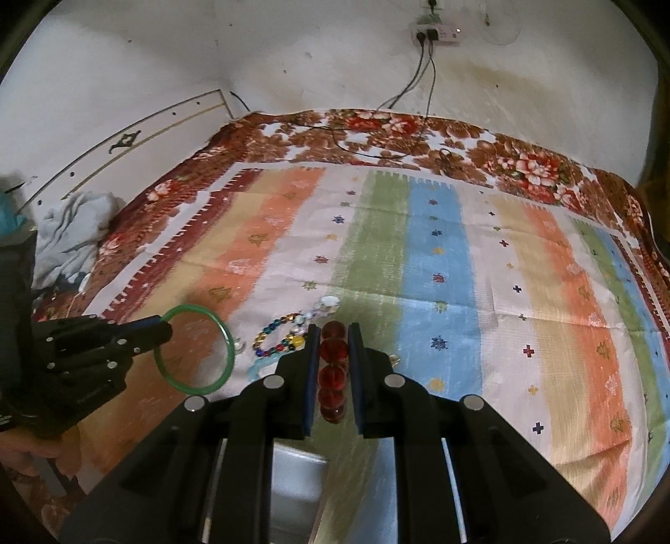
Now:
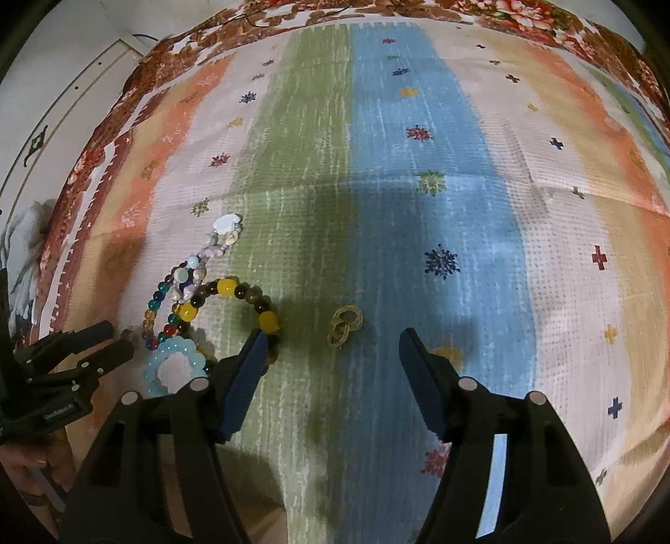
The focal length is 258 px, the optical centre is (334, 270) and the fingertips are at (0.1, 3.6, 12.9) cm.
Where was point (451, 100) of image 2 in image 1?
[461, 259]
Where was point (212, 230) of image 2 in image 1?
[319, 301]
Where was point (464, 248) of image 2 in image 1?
[450, 339]
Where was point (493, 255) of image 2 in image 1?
[464, 344]
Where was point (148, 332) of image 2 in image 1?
[259, 345]
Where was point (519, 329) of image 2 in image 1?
[473, 377]
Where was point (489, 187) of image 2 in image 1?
[468, 312]
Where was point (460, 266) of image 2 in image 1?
[447, 346]
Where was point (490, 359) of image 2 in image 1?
[457, 388]
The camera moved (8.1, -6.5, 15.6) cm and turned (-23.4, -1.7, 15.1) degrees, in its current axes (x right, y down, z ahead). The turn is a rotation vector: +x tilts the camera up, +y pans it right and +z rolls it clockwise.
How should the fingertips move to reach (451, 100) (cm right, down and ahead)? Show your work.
In image 1: (461, 259)
Lens distortion: too large to triangulate
Estimated depth ≈ 19.3 cm
Right of the camera ≈ 11.4 cm
Down from the camera ≈ -16.8 cm
Offset = (right, down, depth) − fingertips = (11.4, -16.8, 19.3) − (0.1, 3.6, 12.9) = (11.3, -20.4, 6.4) cm
Between the fingers? no
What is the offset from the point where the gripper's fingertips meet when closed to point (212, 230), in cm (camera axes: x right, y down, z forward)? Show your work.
In image 1: (319, 301)
Lens distortion: too large to triangulate
Estimated depth ≈ 19.4 cm
Right of the camera ≈ -10.1 cm
Down from the camera ≈ -3.3 cm
Offset = (right, down, depth) − fingertips = (-10.1, -3.3, 19.4) − (0.1, 3.6, 12.9) = (-10.2, -6.9, 6.5) cm
Between the fingers? no
